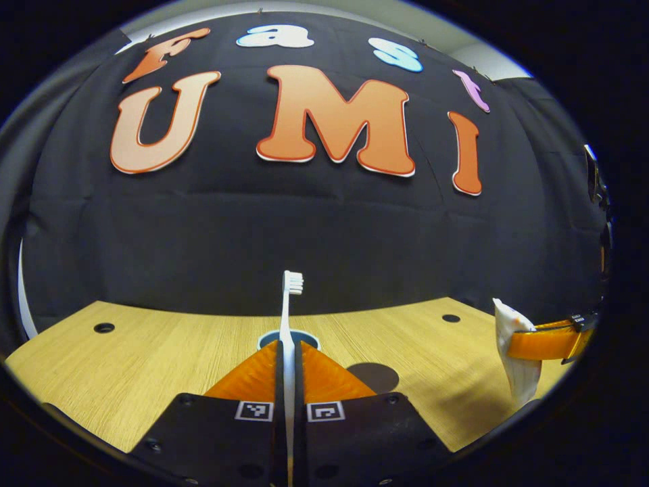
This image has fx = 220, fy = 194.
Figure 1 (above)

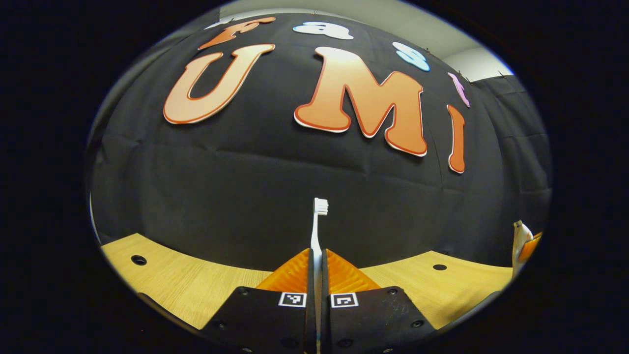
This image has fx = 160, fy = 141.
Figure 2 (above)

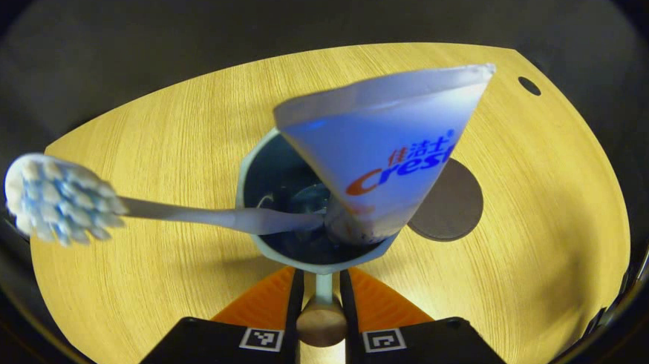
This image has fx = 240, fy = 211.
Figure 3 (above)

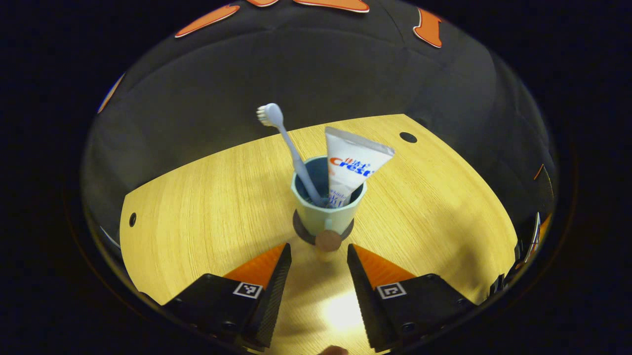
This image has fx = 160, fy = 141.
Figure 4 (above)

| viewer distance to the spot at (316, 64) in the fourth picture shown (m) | 0.256 |
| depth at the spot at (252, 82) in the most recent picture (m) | 0.243 |
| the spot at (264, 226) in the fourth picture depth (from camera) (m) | 0.259 |
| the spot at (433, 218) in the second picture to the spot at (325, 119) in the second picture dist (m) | 0.515 |
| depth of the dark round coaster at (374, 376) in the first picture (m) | 0.299 |
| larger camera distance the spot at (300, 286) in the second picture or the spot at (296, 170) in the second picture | spot at (296, 170) in the second picture |
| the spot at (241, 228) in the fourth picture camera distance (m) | 0.254 |
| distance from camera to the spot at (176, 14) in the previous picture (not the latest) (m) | 0.178 |
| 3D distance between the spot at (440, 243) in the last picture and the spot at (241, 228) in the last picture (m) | 0.398 |
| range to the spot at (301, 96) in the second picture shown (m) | 0.308 |
